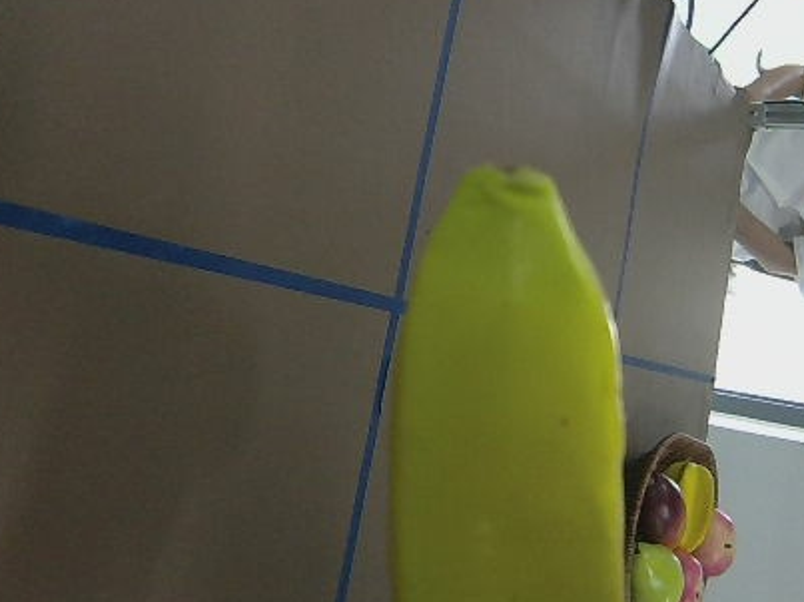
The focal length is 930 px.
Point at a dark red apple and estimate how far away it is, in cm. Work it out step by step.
Position in the image: (663, 515)
Endpoints: (653, 543), (674, 482)
Size in the image = √((674 − 653)² + (543 − 482)²) = 65 px
Physical size ≈ 6.9 cm
Depth = focal length × physical size / size in the image = 930 × 6.9 / 65 = 98.7 cm
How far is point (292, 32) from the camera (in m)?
0.537
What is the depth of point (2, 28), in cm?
39.0
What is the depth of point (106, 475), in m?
0.451
